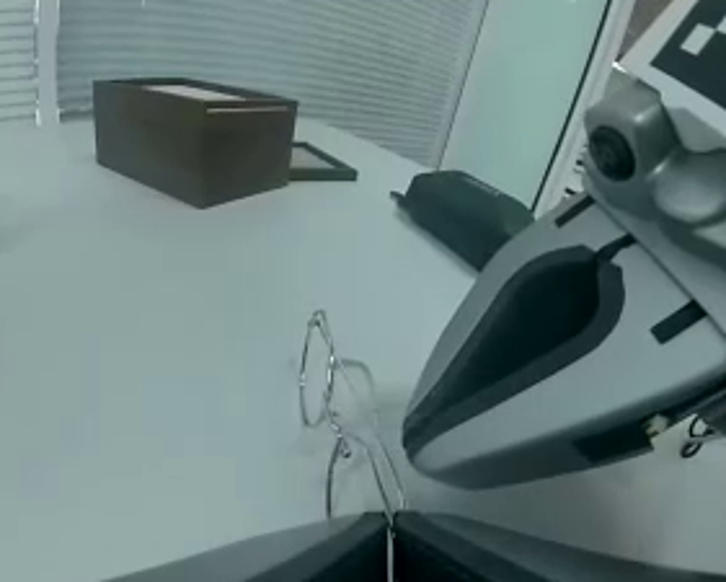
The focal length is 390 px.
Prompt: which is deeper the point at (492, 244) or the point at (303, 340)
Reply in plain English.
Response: The more distant is the point at (492, 244).

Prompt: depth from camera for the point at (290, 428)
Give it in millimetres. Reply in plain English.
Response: Its depth is about 167mm.

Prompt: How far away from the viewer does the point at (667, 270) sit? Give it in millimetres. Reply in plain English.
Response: About 87mm.

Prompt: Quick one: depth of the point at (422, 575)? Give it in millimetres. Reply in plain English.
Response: It's 81mm away.

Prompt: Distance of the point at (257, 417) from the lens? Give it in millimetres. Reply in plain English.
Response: I'd estimate 168mm.

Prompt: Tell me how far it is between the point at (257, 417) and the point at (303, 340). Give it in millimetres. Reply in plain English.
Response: Somewhere around 62mm.

